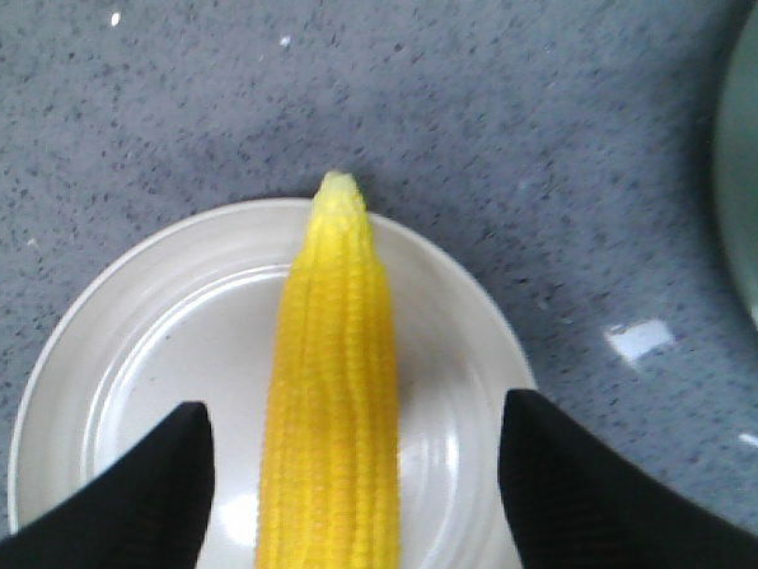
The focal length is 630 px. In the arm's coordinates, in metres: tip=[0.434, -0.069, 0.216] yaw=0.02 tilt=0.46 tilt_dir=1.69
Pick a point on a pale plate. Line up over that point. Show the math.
Pale plate: at (173, 327)
Going straight down, the gripper lands at: (363, 390)
Gap right in the image ≈ -0.078 m
Gap up in the image ≈ 0.020 m
Image right, in the arm's axes = (cos(yaw), sin(yaw)) = (cos(0.02), sin(0.02)) = (1.000, 0.020)
Image up, in the arm's axes = (-sin(yaw), cos(yaw)) = (-0.020, 1.000)
Move = gap right × image right + gap up × image up = -0.078 × (1.000, 0.020) + 0.020 × (-0.020, 1.000) = (-0.078, 0.018) m
Goal = tip + move = (0.434, -0.069) + (-0.078, 0.018) = (0.356, -0.051) m
Length of the move = √((-0.078)² + 0.018²) = 0.080 m
Lined up before the move (within 0.02 m)? 0.080 ≥ 0.02, so no
